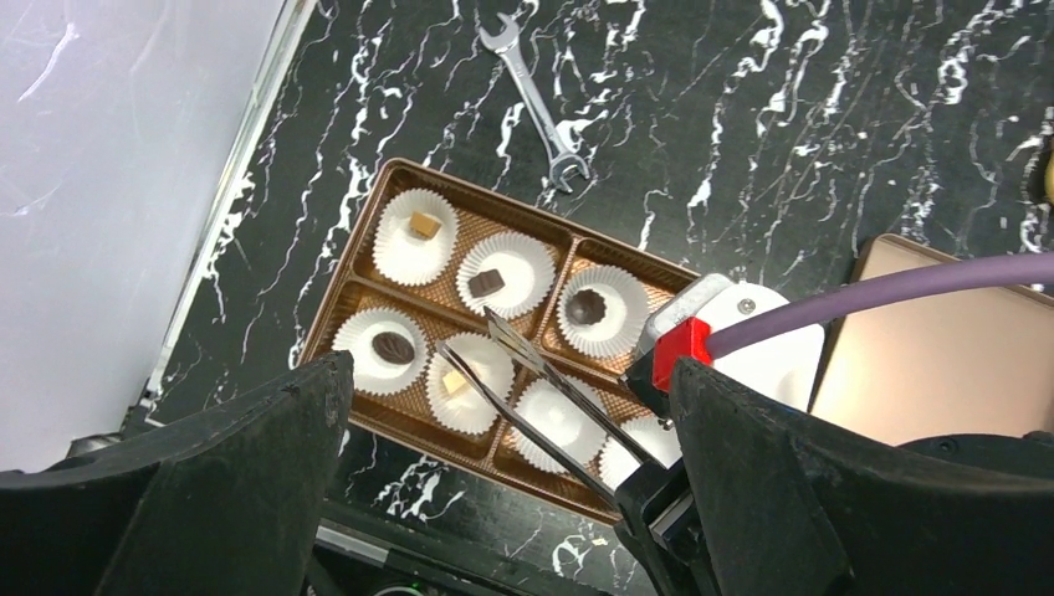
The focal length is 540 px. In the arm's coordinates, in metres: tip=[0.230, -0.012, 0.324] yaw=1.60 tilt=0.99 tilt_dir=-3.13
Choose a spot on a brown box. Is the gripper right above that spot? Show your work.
Brown box: pixel (397, 415)
Spot straight below the gripper: (505, 365)
Gap right in the picture ≈ -0.085 m
Gap up in the picture ≈ -0.040 m
Picture right, in the arm's axes = (cos(yaw), sin(yaw)) = (cos(1.60), sin(1.60)) = (-0.029, 1.000)
Picture up, in the arm's axes = (-sin(yaw), cos(yaw)) = (-1.000, -0.029)
Move = gap right × picture right + gap up × picture up = -0.085 × (-0.029, 1.000) + (-0.040) × (-1.000, -0.029) = (0.042, -0.084) m
New position = tip + move = (0.230, -0.012) + (0.042, -0.084) = (0.272, -0.096) m
Distance to move = √(0.042² + (-0.084)²) = 0.094 m
Lined up (within 0.02 m)? 0.094 ≥ 0.02, so no
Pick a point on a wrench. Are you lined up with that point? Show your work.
Wrench: pixel (502, 44)
Spot straight below the gripper: (505, 365)
Gap right in the picture ≈ -0.004 m
Gap up in the picture ≈ 0.283 m
Picture right, in the arm's axes = (cos(yaw), sin(yaw)) = (cos(1.60), sin(1.60)) = (-0.029, 1.000)
Picture up, in the arm's axes = (-sin(yaw), cos(yaw)) = (-1.000, -0.029)
Move = gap right × picture right + gap up × picture up = -0.004 × (-0.029, 1.000) + 0.283 × (-1.000, -0.029) = (-0.283, -0.012) m
New position = tip + move = (0.230, -0.012) + (-0.283, -0.012) = (-0.053, -0.024) m
Distance to move = √((-0.283)² + (-0.012)²) = 0.283 m
Lined up (within 0.02 m)? 0.283 ≥ 0.02, so no
